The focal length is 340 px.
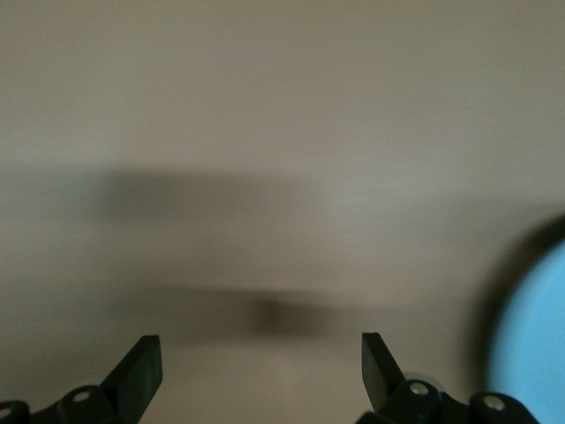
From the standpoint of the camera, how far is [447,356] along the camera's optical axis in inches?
8.54

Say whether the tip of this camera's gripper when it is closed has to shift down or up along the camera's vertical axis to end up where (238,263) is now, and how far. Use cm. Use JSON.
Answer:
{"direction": "up", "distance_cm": 2.9}

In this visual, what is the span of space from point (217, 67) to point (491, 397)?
20.2 centimetres

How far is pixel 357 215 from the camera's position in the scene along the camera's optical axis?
0.212 meters

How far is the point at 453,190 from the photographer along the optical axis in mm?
213

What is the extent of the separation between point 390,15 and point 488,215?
0.138 meters

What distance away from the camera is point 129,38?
0.201m

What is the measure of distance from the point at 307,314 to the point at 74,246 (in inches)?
5.82

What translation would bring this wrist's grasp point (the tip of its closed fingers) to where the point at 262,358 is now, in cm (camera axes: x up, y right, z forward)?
(-3.1, -0.3, 4.9)

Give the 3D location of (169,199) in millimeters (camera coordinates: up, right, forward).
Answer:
(9, -70, 206)

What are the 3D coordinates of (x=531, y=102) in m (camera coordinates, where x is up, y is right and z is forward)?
(0.070, 0.156, 0.213)

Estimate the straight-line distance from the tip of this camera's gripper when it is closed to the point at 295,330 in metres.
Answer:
0.054

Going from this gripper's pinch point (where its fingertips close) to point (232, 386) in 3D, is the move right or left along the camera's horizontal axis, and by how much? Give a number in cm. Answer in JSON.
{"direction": "left", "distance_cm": 2.2}

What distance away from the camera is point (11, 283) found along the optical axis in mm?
204

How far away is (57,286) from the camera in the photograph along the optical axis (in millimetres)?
206

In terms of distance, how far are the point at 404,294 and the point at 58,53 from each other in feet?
0.836

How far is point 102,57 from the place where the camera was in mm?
200

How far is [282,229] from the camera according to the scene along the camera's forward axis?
0.689ft

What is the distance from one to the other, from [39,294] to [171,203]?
0.321 ft

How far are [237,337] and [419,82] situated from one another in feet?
0.637

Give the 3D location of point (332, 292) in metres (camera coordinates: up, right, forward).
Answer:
(-0.049, 0.030, 0.213)

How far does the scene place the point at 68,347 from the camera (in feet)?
0.681
